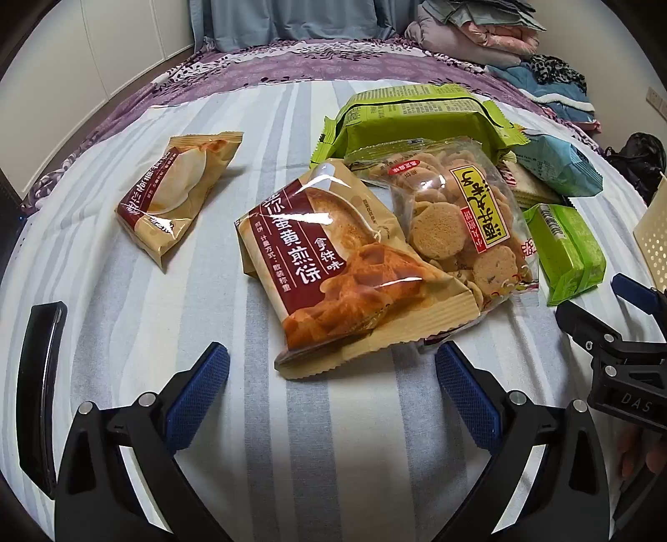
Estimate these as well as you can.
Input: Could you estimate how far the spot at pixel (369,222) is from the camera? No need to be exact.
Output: 10 centimeters.
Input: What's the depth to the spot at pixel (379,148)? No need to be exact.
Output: 12 centimeters.
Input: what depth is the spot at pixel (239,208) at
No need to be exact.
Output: 16 centimeters.
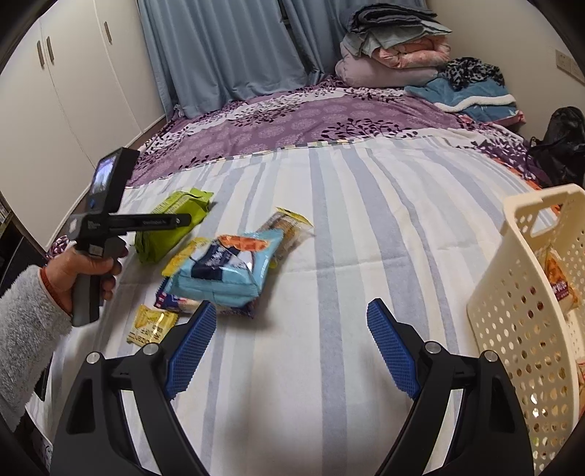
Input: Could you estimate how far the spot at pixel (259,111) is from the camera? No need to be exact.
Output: 92 centimeters.
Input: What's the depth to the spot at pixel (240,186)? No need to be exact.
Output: 37 centimeters.
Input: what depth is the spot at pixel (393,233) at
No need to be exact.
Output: 22 centimeters.
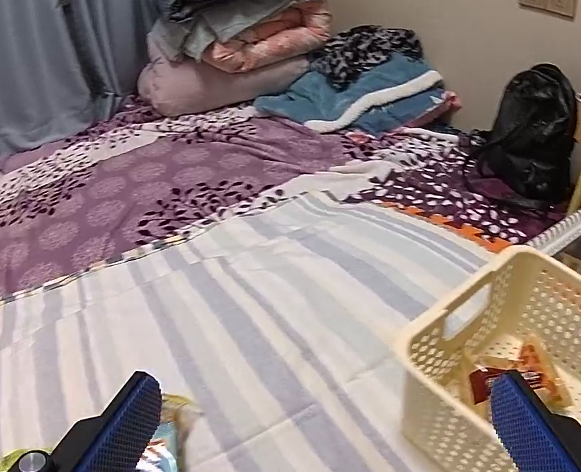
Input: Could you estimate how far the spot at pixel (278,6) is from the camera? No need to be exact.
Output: 116 centimeters.
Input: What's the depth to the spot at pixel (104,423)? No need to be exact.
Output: 8 centimeters.
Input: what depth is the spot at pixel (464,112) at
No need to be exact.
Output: 118 centimeters.
